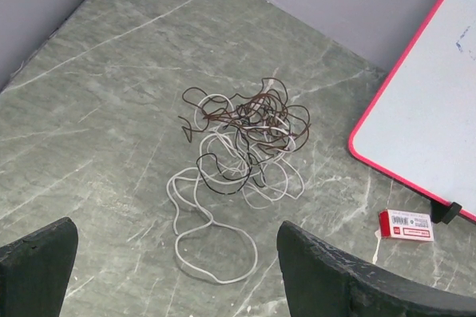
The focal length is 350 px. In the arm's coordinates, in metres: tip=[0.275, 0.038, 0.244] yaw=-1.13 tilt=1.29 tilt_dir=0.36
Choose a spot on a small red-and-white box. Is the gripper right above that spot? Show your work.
Small red-and-white box: pixel (403, 225)
Where the gripper would land: (126, 284)
Gap right in the picture ≈ 0.355 m
Gap up in the picture ≈ 0.085 m
Picture right, in the arm's axes = (cos(yaw), sin(yaw)) = (cos(-1.13), sin(-1.13)) = (0.427, -0.904)
Picture up, in the arm's axes = (-sin(yaw), cos(yaw)) = (0.904, 0.427)
Move = gap right · picture right + gap up · picture up = 0.355 · (0.427, -0.904) + 0.085 · (0.904, 0.427) = (0.228, -0.285) m
New position = tip + move = (0.275, 0.038) + (0.228, -0.285) = (0.503, -0.247) m
Length of the move = √(0.228² + (-0.285)²) = 0.365 m
Lined up (within 0.02 m)? 0.365 ≥ 0.02, so no
